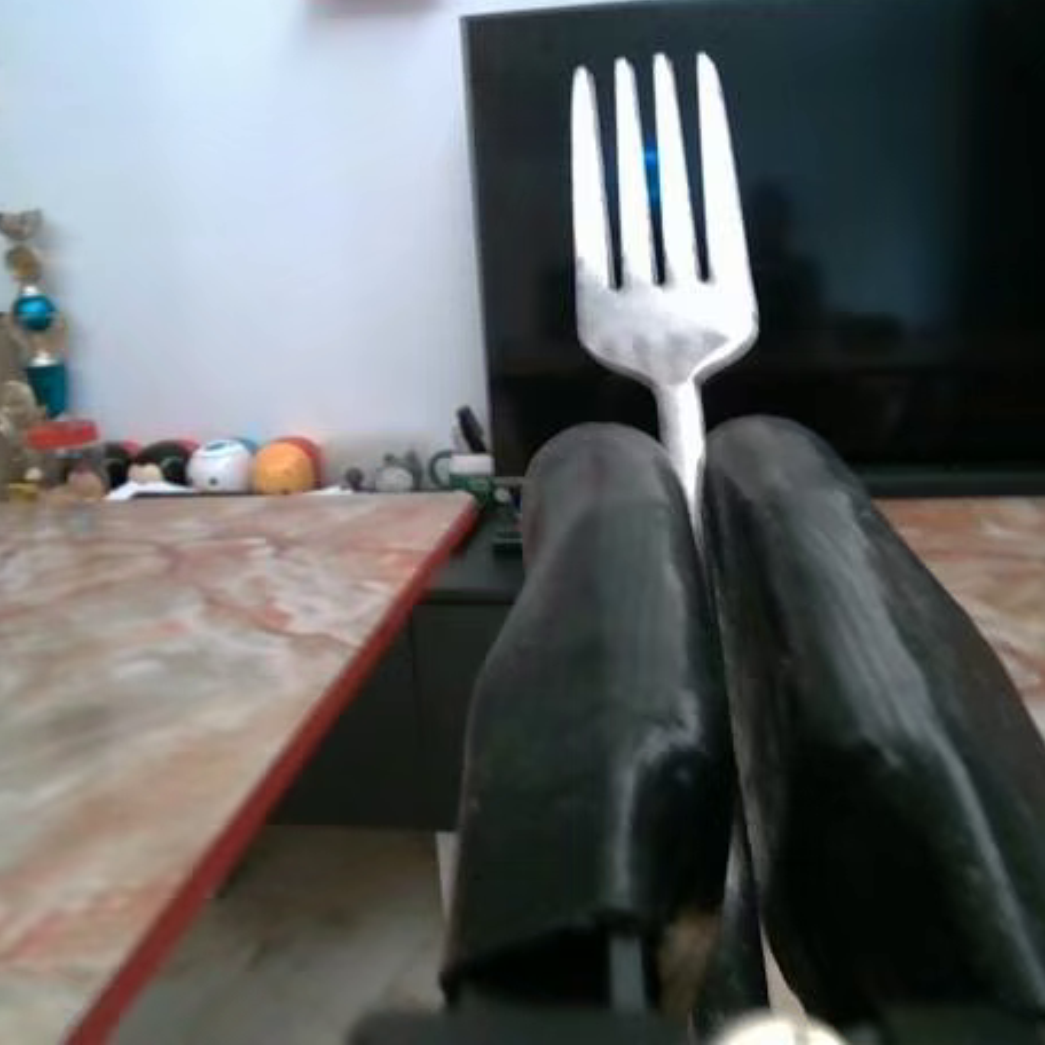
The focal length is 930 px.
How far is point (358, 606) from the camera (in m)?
0.647
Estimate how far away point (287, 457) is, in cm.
151.4
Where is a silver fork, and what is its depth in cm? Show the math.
Pixel: (668, 333)
Opposite edges: (575, 293), (752, 286)
Apparent span = √((752 - 575)² + (293 - 286)²) = 177 px
Physical span ≈ 2.3 cm
Depth = focal length · physical span / apparent span = 930 · 2.3 / 177 = 12.1 cm
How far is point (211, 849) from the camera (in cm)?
39.3
